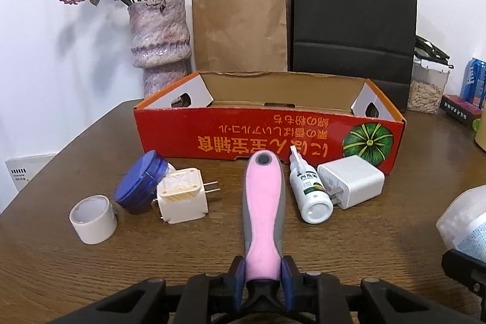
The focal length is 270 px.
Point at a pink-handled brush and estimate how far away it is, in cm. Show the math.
Position in the image: (264, 208)
Edges: (243, 215), (284, 215)
Apparent size = 284 − 243 = 41 px
True size ≈ 2.4 cm
Distance from the camera = focal length × true size ÷ apparent size = 270 × 2.4 ÷ 41 = 15.8 cm
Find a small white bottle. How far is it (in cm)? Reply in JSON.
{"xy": [309, 191], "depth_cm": 22.2}
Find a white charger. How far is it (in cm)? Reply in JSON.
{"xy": [353, 181], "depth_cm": 23.2}
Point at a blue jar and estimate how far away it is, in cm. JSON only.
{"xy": [140, 181], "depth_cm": 21.5}
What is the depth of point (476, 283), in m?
0.105
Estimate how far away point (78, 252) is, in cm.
19.8
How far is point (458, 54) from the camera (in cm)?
48.6
